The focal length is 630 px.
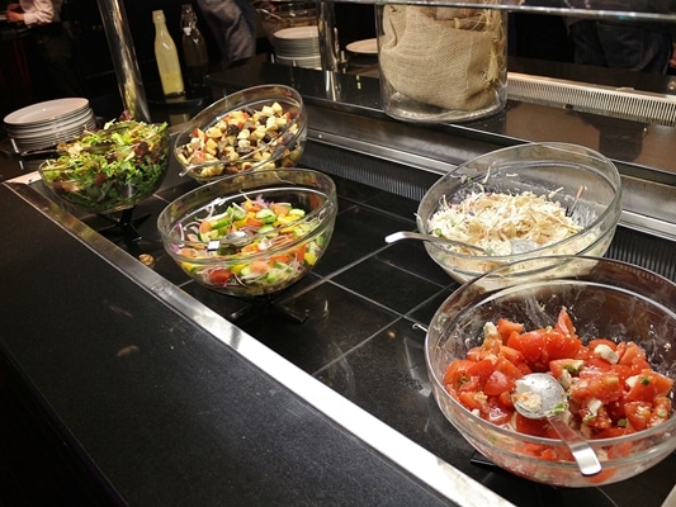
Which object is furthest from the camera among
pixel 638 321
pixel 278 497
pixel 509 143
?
pixel 509 143

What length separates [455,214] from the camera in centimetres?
107

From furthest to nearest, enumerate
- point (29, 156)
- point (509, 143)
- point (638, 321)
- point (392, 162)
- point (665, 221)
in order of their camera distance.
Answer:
point (29, 156)
point (392, 162)
point (509, 143)
point (665, 221)
point (638, 321)

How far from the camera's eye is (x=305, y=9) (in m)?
2.53

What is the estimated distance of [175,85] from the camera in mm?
2053

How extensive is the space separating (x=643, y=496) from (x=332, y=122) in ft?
3.61

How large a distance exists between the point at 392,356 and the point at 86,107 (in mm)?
1419

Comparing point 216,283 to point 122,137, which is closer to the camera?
point 216,283

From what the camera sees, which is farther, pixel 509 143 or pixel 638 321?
pixel 509 143

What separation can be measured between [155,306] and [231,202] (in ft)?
0.98

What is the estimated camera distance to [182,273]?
1.22 meters

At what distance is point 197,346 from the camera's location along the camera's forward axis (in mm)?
918

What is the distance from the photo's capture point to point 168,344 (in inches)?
36.6

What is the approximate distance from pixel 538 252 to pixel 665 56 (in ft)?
7.30

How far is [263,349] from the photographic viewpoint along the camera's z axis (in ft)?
2.91

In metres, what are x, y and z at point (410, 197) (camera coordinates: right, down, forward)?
(0.15, -0.12, 1.34)

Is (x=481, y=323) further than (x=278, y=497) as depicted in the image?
Yes

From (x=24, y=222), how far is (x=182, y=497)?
0.95m

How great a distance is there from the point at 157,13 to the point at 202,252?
1.32 m

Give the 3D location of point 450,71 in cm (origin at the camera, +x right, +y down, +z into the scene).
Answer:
(21, -34, 119)

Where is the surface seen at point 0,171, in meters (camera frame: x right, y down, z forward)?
(-0.91, -0.22, 1.74)

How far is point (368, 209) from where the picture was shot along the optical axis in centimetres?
134

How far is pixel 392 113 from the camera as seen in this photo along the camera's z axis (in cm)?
133
